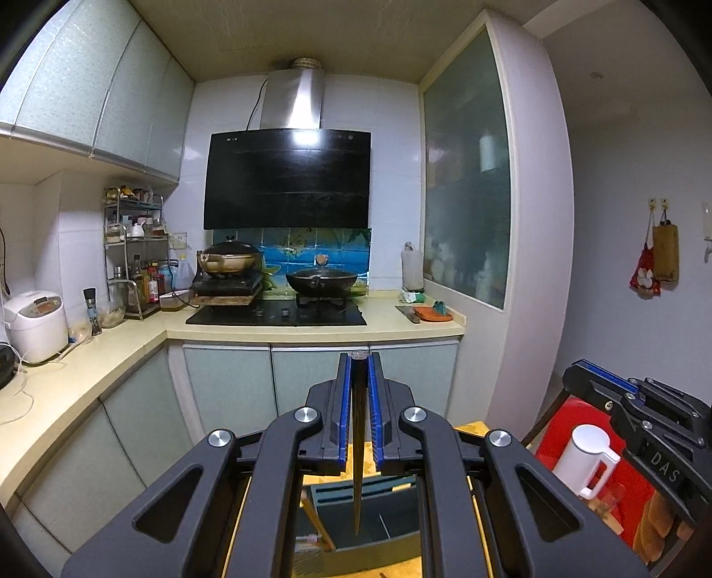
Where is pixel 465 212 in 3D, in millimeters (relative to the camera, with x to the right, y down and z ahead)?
(459, -346, 1042)

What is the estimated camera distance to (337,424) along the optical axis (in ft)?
0.261

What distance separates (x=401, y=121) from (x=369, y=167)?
440mm

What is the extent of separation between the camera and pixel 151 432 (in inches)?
26.76

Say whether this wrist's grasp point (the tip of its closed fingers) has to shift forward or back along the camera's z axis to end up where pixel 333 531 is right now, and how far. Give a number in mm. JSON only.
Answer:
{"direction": "forward", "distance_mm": 120}

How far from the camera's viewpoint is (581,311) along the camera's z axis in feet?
5.214

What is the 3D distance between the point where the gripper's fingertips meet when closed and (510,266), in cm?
81.4

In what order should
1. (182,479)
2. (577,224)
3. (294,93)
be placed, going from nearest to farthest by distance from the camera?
(182,479) < (294,93) < (577,224)

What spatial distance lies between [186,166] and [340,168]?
0.903 meters

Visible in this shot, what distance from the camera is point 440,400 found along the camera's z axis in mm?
1125

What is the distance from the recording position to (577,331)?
1.626m

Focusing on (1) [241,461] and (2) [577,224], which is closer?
(1) [241,461]

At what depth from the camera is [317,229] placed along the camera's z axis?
1433mm

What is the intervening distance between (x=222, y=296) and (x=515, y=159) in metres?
1.178

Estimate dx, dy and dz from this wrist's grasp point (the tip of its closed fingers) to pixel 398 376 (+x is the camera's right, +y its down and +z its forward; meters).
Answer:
(0.173, 0.291, 0.928)

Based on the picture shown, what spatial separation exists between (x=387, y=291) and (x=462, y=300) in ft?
1.794

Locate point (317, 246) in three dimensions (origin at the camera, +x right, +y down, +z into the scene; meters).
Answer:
(-0.200, -0.265, 1.454)

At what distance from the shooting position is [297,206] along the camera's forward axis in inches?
50.24

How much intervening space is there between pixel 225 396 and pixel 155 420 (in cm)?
31.9

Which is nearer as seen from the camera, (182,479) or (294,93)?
(182,479)

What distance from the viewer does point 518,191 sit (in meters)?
0.695

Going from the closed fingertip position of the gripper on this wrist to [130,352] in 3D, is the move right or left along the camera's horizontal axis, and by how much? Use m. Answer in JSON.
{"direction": "left", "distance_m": 0.711}

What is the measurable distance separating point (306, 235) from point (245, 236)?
334mm

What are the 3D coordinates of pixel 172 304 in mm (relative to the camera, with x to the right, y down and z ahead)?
(-867, 44, 1096)

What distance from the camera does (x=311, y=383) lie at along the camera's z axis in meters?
1.010

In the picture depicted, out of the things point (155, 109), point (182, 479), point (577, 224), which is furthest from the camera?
point (577, 224)

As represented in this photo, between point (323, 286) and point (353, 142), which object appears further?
point (353, 142)
